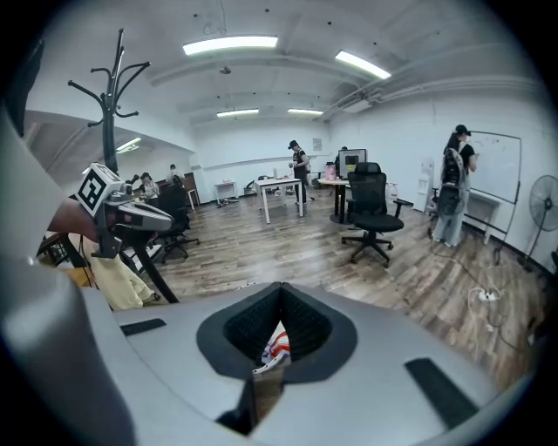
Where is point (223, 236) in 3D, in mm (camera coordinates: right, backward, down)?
(-998, -2180, 267)

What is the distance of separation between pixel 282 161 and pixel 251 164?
126.0 cm

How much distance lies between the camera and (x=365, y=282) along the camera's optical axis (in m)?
1.003

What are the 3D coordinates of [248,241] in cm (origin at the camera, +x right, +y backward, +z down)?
(-49.5, -193.7, 30.9)

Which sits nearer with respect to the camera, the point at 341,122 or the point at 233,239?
the point at 233,239

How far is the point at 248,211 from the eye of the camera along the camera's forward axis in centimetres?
344.5

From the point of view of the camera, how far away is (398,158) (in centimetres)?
257.5

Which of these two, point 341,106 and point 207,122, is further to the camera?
point 207,122

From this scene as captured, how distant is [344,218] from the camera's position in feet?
7.670

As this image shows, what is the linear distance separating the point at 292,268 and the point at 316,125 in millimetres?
6003

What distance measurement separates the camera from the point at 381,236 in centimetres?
162.4

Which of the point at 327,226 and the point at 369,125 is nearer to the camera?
the point at 327,226

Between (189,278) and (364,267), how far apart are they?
6.244 ft

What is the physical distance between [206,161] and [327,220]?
4880 millimetres

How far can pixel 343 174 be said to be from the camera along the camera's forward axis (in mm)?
1909

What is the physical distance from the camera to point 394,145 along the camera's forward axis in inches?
100.40

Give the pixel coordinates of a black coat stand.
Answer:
(109, 95)

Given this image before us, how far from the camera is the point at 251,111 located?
309.9cm
